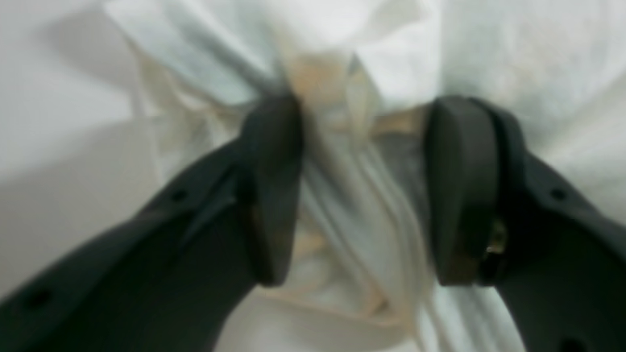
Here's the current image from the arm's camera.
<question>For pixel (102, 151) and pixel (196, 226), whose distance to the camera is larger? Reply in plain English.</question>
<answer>Farther: pixel (102, 151)</answer>
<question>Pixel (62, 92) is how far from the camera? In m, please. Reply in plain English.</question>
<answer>About 0.128 m from the camera.</answer>
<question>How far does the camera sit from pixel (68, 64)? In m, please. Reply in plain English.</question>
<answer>Its depth is about 0.126 m.</answer>
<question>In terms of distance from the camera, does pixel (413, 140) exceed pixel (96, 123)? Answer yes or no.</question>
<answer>no</answer>
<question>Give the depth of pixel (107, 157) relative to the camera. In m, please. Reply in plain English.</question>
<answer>0.132 m.</answer>
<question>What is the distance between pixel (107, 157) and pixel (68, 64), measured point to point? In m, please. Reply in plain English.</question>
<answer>0.027 m</answer>
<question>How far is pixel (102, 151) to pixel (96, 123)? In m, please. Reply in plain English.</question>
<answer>My estimate is 0.008 m.</answer>
